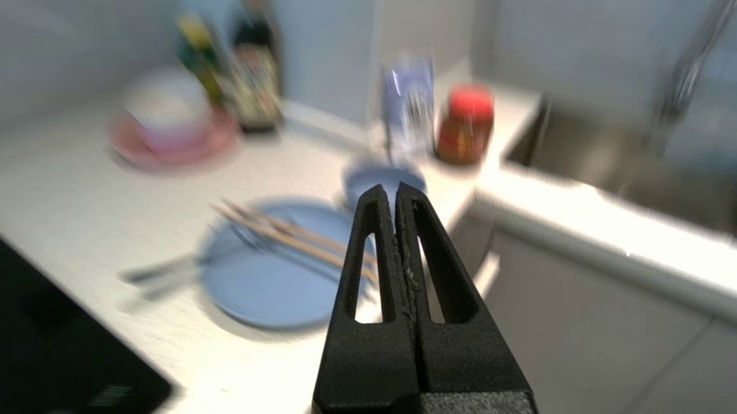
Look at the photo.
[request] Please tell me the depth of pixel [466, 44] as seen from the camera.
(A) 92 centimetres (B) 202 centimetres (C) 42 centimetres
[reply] A
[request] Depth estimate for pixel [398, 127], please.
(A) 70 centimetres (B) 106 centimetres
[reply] A
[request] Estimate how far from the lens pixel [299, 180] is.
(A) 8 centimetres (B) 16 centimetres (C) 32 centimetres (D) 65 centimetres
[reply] D
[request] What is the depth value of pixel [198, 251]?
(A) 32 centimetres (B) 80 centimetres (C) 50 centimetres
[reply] C
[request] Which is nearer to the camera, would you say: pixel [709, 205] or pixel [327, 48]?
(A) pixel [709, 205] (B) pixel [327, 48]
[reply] B
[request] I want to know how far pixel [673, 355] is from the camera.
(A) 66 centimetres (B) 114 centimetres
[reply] A
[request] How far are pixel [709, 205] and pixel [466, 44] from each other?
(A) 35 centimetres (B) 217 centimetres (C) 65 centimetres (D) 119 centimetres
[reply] C
